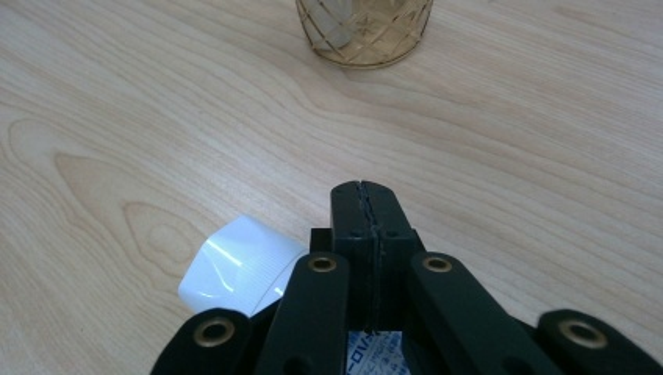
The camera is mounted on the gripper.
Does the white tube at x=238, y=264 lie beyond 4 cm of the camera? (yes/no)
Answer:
Yes.
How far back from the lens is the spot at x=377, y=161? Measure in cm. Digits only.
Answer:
15.6
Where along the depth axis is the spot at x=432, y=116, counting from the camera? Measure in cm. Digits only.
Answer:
16.5
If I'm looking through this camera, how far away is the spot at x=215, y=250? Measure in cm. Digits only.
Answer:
10.3
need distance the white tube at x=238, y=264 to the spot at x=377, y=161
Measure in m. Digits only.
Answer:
0.083
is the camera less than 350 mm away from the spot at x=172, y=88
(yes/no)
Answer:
Yes.
